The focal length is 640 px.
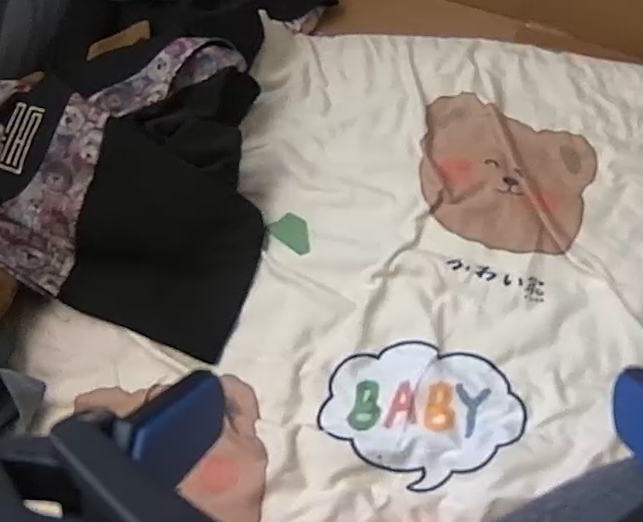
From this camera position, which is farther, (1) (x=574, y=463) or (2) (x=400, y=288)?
(2) (x=400, y=288)

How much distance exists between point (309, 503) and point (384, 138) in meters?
0.40

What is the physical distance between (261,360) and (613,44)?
589 mm

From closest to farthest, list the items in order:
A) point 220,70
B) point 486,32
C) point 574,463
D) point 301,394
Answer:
point 574,463 < point 301,394 < point 220,70 < point 486,32

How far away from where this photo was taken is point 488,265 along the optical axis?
606 millimetres

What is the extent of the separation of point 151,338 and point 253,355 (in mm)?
108

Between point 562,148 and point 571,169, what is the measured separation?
0.094ft

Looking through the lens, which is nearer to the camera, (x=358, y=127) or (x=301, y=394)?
(x=301, y=394)

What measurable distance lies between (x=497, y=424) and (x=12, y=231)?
21.30 inches

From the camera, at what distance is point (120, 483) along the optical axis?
0.268 feet

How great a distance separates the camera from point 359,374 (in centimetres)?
57.9

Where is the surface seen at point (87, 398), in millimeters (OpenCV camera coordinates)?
(-241, 139, 609)

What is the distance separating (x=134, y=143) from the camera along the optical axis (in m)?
0.63

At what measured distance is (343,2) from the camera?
0.86 metres

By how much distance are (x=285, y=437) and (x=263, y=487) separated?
5.0 cm

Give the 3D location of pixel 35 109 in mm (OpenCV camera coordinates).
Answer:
(-326, -163, 648)

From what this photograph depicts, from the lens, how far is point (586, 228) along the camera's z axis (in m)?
0.61

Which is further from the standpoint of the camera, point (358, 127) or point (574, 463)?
point (358, 127)

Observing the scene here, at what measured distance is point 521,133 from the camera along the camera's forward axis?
66.9 centimetres

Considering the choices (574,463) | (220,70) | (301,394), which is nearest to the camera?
(574,463)

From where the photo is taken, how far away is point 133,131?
628mm

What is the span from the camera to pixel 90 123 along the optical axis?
63.4cm

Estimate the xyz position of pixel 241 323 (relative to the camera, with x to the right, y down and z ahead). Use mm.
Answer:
(-80, 62, 627)
